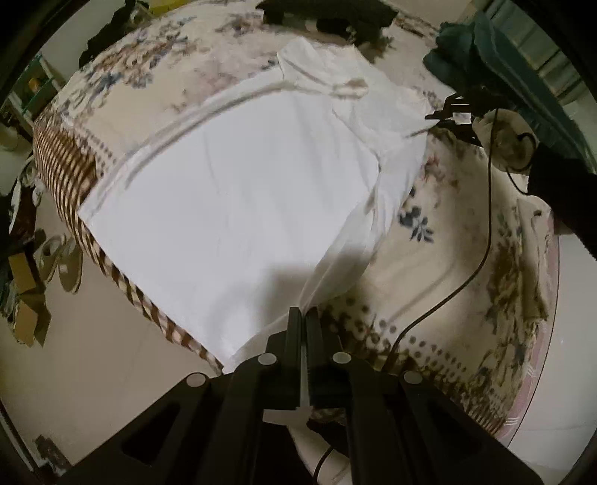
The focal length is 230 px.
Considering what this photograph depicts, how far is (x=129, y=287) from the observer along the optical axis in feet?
0.841

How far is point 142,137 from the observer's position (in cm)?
26.7

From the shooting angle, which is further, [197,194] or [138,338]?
[138,338]

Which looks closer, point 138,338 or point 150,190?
point 150,190

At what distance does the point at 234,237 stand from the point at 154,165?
174mm

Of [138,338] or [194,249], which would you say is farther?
[138,338]

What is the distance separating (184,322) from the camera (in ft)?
0.818

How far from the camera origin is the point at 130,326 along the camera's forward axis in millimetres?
635

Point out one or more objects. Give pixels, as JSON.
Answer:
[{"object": "white garment", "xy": [243, 186]}, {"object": "cable", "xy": [489, 234]}, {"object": "floral bedcover", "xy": [466, 261]}, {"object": "teal cloth", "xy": [485, 49]}]

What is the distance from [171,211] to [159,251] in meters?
0.055

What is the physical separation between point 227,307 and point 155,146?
0.264 m

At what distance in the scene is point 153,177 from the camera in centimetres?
26.4

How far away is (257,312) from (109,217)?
0.265m

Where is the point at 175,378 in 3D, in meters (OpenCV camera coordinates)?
(-0.439, 0.435, 0.626)

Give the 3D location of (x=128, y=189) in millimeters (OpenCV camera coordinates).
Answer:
(-256, -96, 256)

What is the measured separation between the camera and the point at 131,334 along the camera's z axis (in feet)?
2.063

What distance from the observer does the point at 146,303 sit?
0.254m

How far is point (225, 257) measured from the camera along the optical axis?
26.0cm
